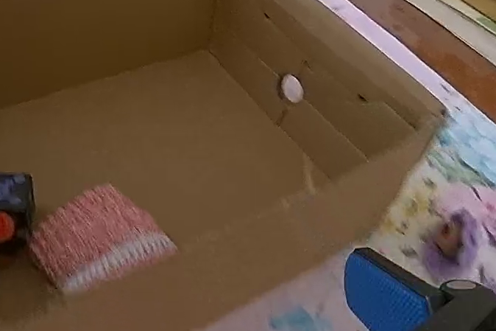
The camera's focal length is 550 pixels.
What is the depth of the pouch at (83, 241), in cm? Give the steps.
Physical size ≈ 6.8 cm
Opposite edges: (36, 263), (149, 213)
Size in the image = sqrt((149 - 36)^2 + (263 - 213)^2) = 124 px
Depth = focal length * physical size / size in the image = 550 * 6.8 / 124 = 30.2 cm
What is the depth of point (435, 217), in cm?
35.4
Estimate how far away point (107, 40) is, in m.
0.40
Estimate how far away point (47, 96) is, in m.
0.41
